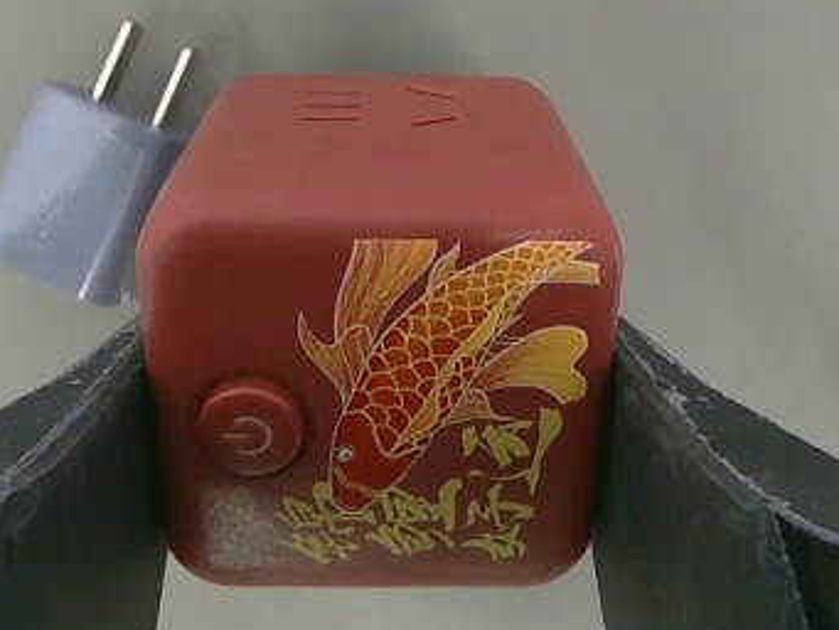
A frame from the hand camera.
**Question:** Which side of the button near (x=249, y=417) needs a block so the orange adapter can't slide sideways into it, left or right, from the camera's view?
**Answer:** right

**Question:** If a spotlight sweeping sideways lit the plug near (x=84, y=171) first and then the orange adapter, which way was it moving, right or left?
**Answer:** right

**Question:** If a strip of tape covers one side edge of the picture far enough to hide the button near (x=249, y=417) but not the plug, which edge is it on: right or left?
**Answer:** right

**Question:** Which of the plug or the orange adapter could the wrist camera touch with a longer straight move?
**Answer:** the plug

